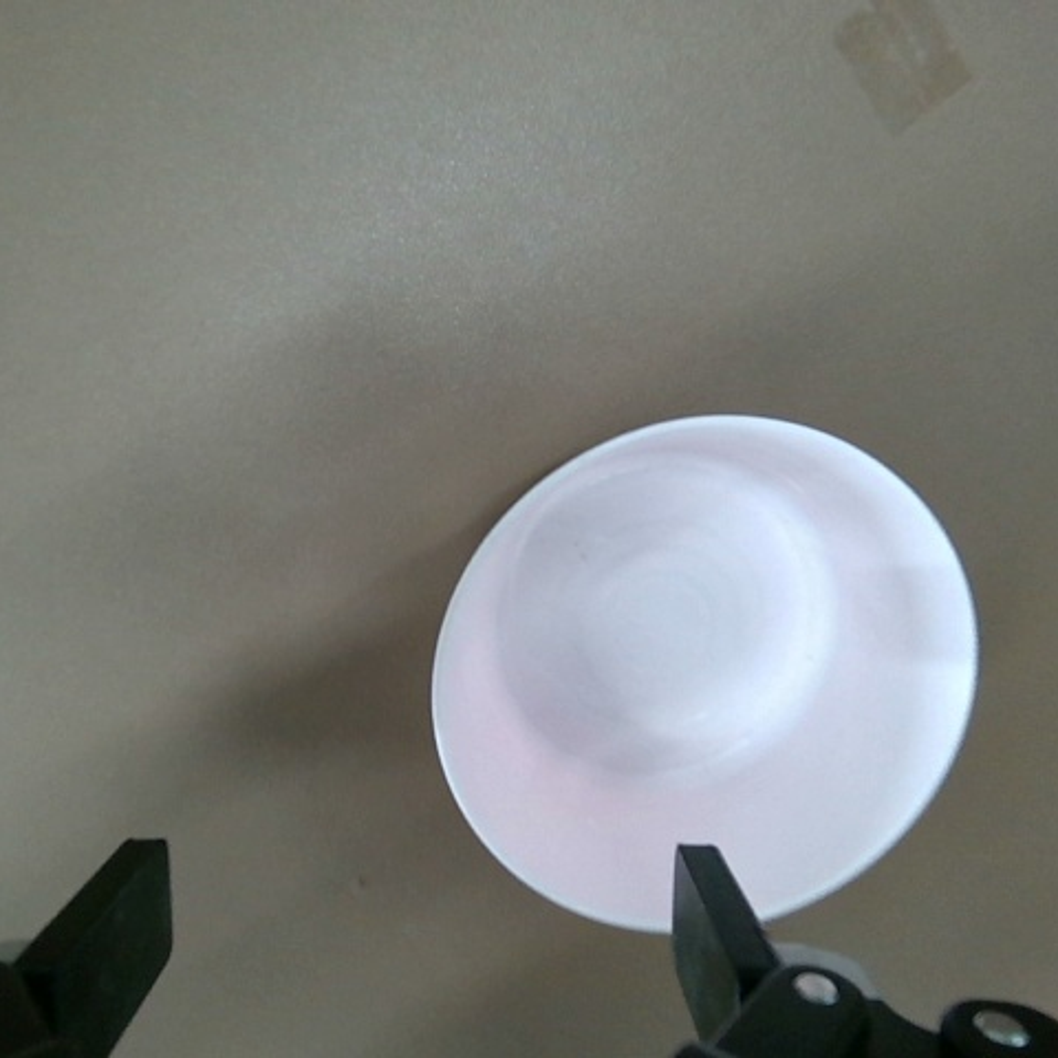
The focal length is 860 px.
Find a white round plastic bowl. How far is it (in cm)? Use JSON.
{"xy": [708, 638], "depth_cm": 22.1}
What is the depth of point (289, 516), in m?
0.21
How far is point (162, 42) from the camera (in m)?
0.18
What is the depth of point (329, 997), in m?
0.24
